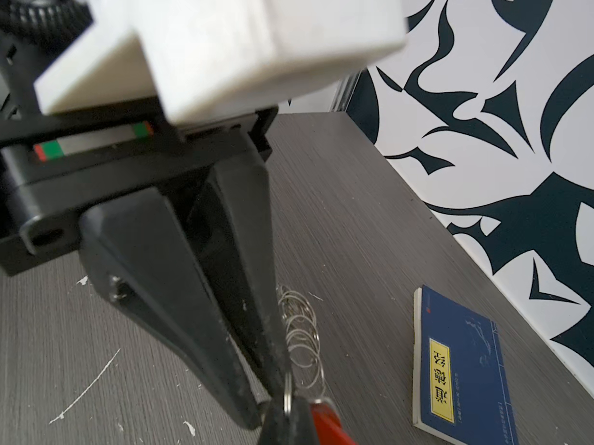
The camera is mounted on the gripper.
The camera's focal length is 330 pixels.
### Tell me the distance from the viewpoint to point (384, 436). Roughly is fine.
About 36 centimeters from the camera.

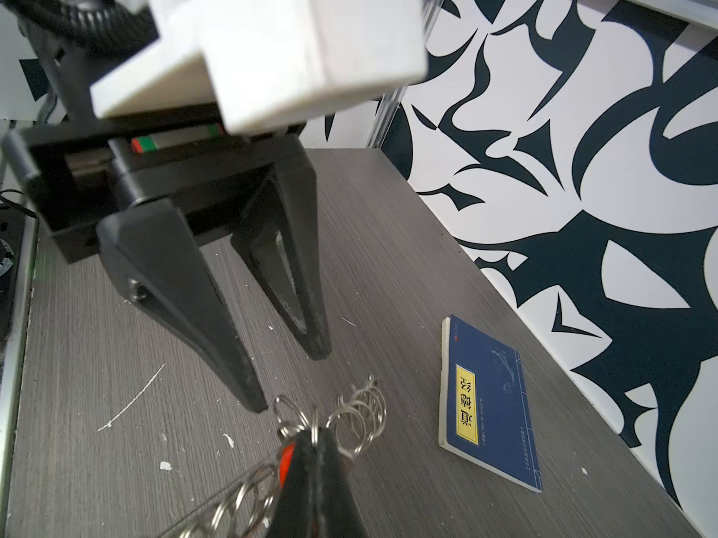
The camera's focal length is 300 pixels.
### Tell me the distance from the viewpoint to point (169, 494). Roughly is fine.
About 25 centimeters from the camera.

